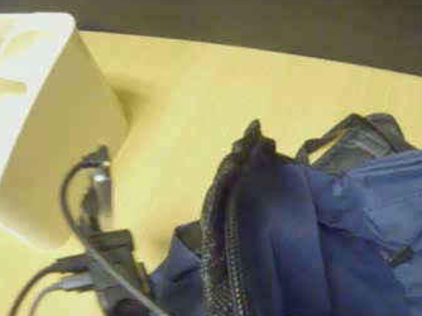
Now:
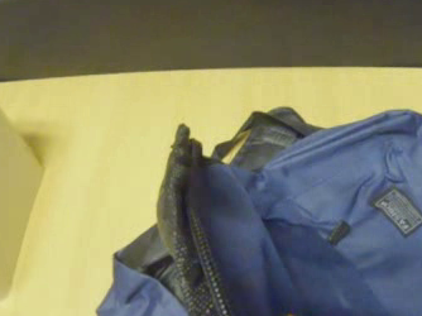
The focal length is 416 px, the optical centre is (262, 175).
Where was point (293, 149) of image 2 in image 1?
[381, 162]
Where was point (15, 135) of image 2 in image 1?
[108, 90]
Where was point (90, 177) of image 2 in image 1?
[174, 146]
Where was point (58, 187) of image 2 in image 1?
[141, 150]
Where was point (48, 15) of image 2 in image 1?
out of view
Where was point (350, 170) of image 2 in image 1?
out of view
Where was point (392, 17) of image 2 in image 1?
out of view
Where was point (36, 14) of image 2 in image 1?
out of view
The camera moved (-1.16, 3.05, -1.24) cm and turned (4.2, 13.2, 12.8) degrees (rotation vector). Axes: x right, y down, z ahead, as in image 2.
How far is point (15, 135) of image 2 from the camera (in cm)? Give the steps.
In image 1: (108, 90)
Lens distortion: too large to triangulate
Depth by eye ≈ 43.0 cm
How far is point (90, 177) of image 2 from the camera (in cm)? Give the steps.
In image 1: (174, 146)
Lens distortion: too large to triangulate
Depth by eye ≈ 48.7 cm
